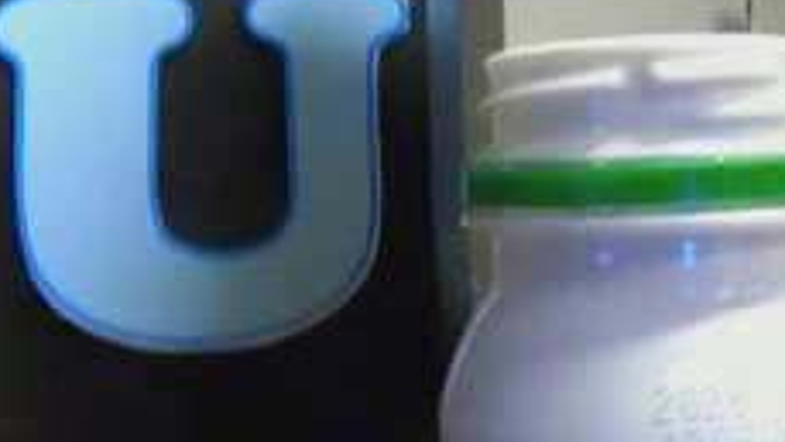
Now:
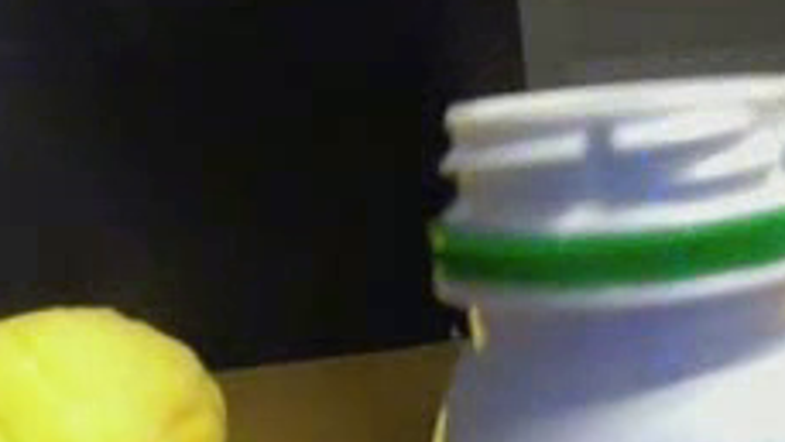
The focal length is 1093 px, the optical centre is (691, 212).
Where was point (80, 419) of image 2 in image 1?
out of view
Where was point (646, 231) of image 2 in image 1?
moved
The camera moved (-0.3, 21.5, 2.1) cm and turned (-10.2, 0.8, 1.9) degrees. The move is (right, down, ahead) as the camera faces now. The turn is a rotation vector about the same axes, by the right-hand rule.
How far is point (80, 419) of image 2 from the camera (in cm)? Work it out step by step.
Same point in image 1: out of view, so can't triangulate
Depth ≈ 38.6 cm
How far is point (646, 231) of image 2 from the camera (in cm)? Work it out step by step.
Same point in image 1: it moved, so can't triangulate
Depth ≈ 9.2 cm
